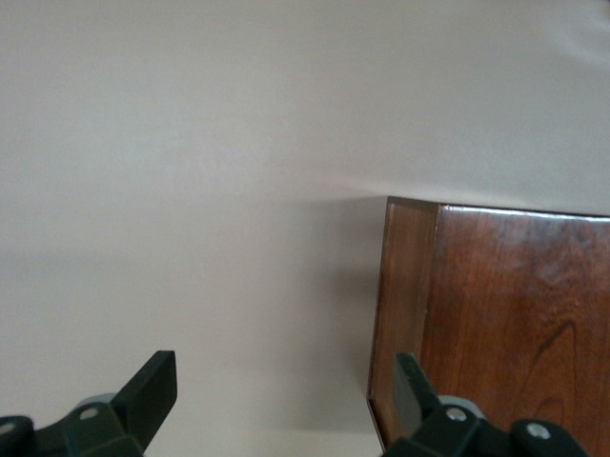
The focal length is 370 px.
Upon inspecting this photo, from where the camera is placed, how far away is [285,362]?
61.1cm

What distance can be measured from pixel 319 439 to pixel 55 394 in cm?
44.6

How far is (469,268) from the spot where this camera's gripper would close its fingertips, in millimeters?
281

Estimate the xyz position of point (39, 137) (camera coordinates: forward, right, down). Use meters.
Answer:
(0.553, -0.405, -0.144)

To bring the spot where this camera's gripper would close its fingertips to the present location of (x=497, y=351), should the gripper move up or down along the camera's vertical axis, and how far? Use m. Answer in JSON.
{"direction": "down", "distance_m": 0.066}

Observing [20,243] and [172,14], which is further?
[20,243]

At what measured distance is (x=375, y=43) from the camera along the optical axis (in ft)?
1.808

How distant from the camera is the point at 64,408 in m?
0.607

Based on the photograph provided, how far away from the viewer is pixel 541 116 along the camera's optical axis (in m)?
0.574

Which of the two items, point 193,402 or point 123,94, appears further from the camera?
point 193,402

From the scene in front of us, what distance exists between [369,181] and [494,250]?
24.2 centimetres

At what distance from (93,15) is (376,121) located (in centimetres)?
44.4

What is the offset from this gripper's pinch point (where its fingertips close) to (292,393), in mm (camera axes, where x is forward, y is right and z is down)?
(454, -16, 209)

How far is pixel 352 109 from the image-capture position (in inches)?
22.17

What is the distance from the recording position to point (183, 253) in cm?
58.3

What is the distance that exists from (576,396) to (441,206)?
0.863 feet

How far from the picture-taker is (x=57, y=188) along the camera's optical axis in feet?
1.847

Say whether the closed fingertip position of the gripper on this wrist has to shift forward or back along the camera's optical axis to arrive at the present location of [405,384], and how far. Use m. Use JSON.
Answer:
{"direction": "back", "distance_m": 0.035}

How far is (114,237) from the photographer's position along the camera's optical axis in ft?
1.888

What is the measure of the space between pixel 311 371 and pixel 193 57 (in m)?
0.528

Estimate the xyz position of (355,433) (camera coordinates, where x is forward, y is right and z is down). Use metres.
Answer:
(0.631, 0.081, 0.346)

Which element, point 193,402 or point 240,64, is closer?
point 240,64

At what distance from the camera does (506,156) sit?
580 millimetres

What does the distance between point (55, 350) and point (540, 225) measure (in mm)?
713

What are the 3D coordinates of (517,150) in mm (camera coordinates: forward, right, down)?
(579, 330, -129)
